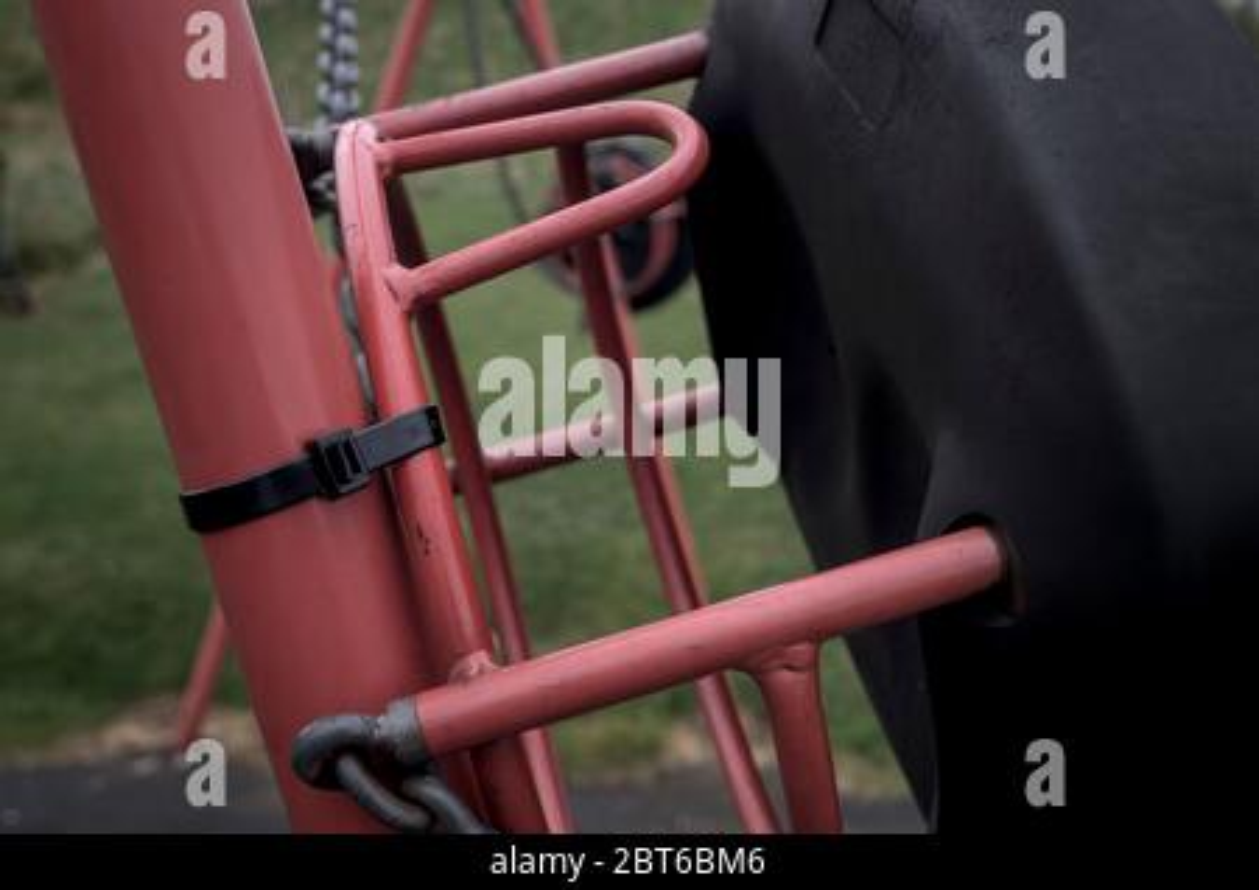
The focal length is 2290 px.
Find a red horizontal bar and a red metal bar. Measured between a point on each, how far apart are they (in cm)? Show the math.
Red horizontal bar: at (706, 642), depth: about 92.9 cm
Red metal bar: at (421, 474), depth: about 102.1 cm
Difference in the image plane: about 14.1 cm
Depth difference = 102.1 - 92.9 = 9.2 cm
Distance = sqrt(difference in the image plane^2 + depth difference^2) = sqrt(14.1^2 + 9.2^2) = 16.8 cm
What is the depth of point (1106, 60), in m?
0.962
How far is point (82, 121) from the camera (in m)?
1.021
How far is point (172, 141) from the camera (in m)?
1.016
